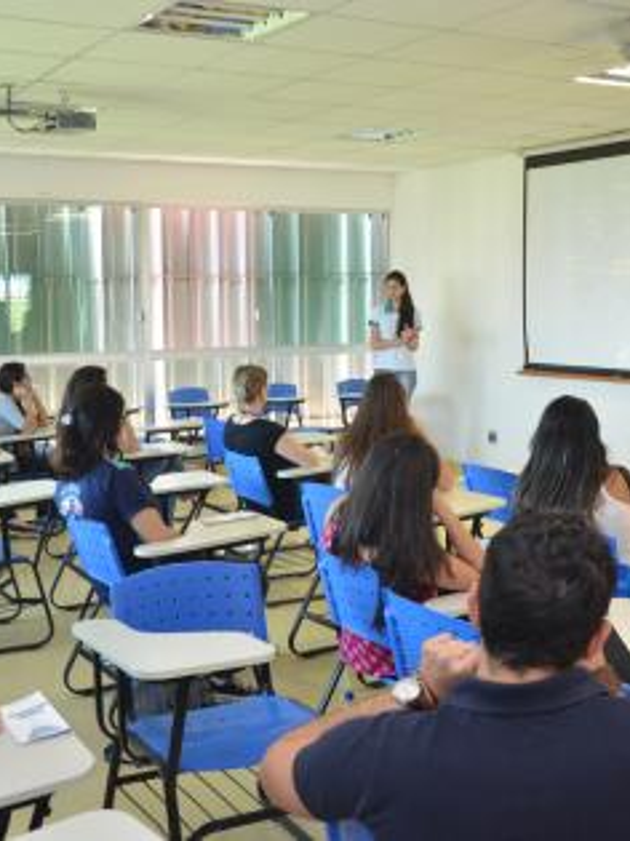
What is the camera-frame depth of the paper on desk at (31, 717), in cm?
206.8
